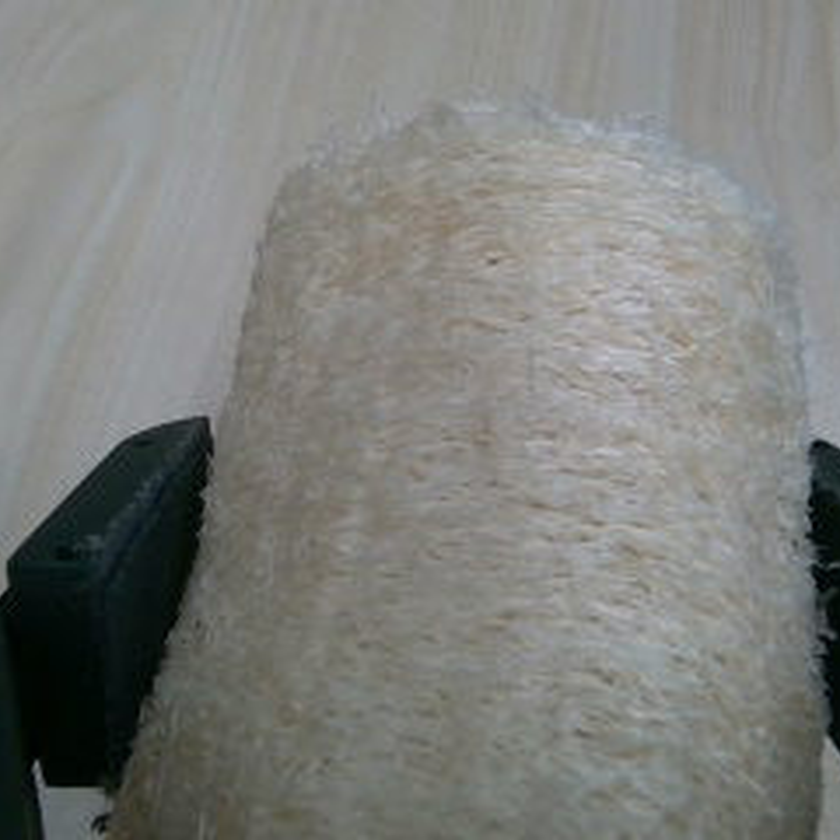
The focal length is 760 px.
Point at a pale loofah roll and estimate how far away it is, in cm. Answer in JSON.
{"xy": [495, 656], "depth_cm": 5.6}
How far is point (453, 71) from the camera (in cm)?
18.9
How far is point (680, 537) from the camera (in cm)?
6.2
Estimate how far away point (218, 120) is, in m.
0.18
